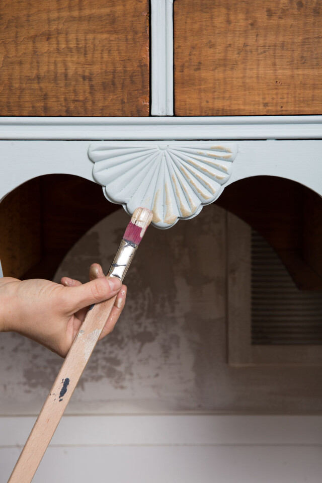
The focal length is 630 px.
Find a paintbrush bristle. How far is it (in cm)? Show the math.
Position in the image: (138, 225)
Endpoints: (130, 241), (147, 208)
Size in pixels = sqrt((147 - 130)^2 + (241 - 208)^2) = 37 px
Physical size: about 3.9 cm
Depth = focal length * physical size / size in pixels = 630 * 3.9 / 37 = 66.4 cm
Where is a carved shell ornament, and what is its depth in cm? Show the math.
Position in the image: (163, 175)
Endpoints: (93, 174), (228, 177)
Size in pixels = sqrt((228 - 93)^2 + (177 - 174)^2) = 135 px
Physical size: about 14.5 cm
Depth = focal length * physical size / size in pixels = 630 * 14.5 / 135 = 67.7 cm
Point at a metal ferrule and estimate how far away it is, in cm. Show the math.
Position in the image: (122, 259)
Endpoints: (114, 276), (130, 242)
Size in pixels = sqrt((130 - 114)^2 + (276 - 242)^2) = 38 px
Physical size: about 4.0 cm
Depth = focal length * physical size / size in pixels = 630 * 4.0 / 38 = 66.3 cm
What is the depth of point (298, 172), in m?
0.678
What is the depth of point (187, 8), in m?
0.659
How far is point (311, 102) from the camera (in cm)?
66.4
